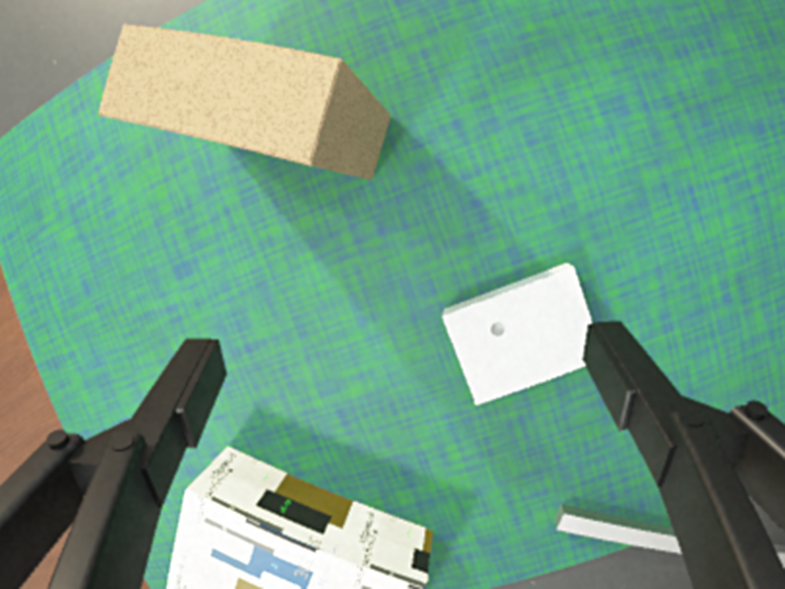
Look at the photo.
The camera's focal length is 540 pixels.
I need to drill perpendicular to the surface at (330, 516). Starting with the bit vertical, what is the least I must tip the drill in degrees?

90°

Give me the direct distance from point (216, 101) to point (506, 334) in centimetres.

16 cm

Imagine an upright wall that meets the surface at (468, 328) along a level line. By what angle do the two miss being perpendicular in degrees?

0°

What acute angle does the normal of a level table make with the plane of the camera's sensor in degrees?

78°

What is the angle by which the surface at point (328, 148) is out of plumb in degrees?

0°

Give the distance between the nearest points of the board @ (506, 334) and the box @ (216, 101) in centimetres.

7 cm

